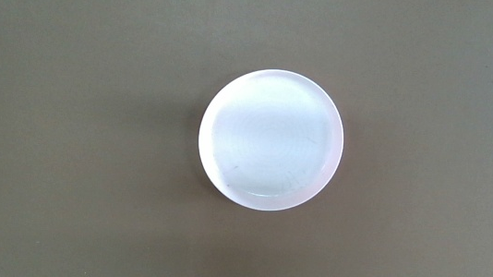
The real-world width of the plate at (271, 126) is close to 0.184 m.
